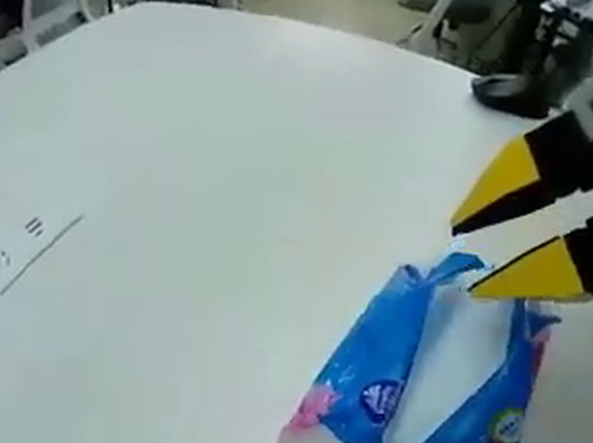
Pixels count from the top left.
Q: Report the depth value at the blue soft pack located at (436, 379). Use a full sentence.
A: The distance from the camera to the blue soft pack located at (436, 379) is 5.7 inches.
Q: Camera-to-white counter located at (193, 195) range? Use a full sentence.
A: Looking through the camera, the white counter located at (193, 195) is about 12.3 inches away.
Q: What's the distance to the spot at (409, 20) from the camera position? Use a full sentence.
A: The spot at (409, 20) lies at roughly 108.0 inches from the camera.
Q: In this picture, how far from the camera is the spot at (430, 150)? Use a full sentence.
A: The z-distance from the camera to the spot at (430, 150) is 13.7 inches.
Q: Please report the distance between the lens and the spot at (102, 74). Use a full sentence.
A: In this image, the depth of the spot at (102, 74) is roughly 20.0 inches.
Q: The spot at (261, 362) nearer to the lens than the spot at (179, 201)?
A: yes
